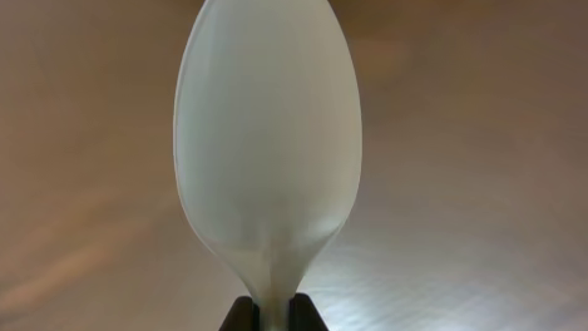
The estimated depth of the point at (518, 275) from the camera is 0.22 m.
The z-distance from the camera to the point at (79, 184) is 0.24 m.
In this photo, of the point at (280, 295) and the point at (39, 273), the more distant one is the point at (39, 273).
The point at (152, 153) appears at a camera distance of 0.23 m.
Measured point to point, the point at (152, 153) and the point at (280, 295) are 0.17 m apart.
